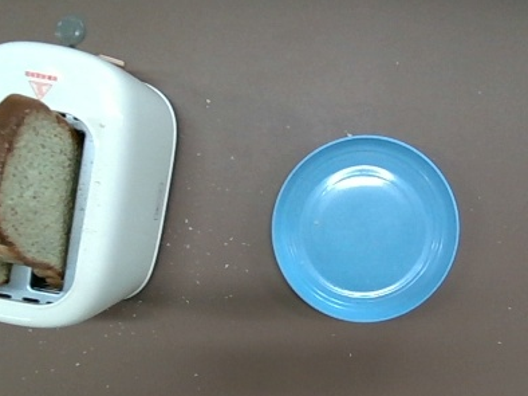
1. For someone looking through this camera's viewfinder, is the toaster on their left or right?
left
2. If a spotlight crossed the photo starting at the right edge, would it light the blue plate @ (365, 219) after or before lighting the centre?
before
3. Poking the toaster so it moves toward the image's vertical centre line: right or left side?
left
